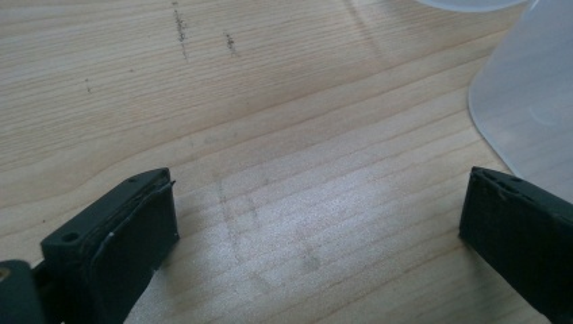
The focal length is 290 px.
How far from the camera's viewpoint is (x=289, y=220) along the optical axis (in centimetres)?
10.1

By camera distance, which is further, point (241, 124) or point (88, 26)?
point (88, 26)

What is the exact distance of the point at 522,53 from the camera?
0.126 meters

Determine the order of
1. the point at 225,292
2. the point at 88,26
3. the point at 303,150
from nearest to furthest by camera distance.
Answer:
the point at 225,292
the point at 303,150
the point at 88,26

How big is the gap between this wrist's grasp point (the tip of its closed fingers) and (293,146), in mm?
14

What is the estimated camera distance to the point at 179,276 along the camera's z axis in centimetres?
9.3

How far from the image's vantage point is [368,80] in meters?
0.126

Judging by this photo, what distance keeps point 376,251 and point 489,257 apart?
0.103 feet

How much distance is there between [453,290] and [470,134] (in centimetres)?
6.1

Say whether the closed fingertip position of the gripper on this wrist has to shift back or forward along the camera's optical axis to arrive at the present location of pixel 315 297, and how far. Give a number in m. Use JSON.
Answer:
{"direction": "back", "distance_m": 0.022}

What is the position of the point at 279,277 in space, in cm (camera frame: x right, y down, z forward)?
(-0.2, 3.7, 9.3)

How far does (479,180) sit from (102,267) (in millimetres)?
93

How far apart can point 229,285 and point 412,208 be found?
0.222ft

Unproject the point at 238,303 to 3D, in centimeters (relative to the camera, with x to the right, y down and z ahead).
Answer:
(-1.4, 4.4, 9.0)

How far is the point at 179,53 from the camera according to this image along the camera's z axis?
0.132 metres

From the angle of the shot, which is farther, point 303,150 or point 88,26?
point 88,26

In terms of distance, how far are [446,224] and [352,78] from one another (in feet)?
0.226

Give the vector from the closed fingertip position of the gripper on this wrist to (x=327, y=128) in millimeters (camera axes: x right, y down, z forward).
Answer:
(6, -20, 4)

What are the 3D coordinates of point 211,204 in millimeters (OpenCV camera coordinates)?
(-26, 15, 103)

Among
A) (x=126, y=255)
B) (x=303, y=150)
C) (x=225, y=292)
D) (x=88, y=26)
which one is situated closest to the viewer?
(x=126, y=255)

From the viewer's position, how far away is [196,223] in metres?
0.100

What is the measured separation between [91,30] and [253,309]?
0.470 feet

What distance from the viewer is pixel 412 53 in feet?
0.435

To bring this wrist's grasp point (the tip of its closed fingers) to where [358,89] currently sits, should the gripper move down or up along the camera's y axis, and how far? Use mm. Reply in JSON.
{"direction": "up", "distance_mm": 37}

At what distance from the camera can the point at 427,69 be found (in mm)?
129

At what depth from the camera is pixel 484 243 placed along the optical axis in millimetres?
79

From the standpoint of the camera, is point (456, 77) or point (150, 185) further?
point (456, 77)
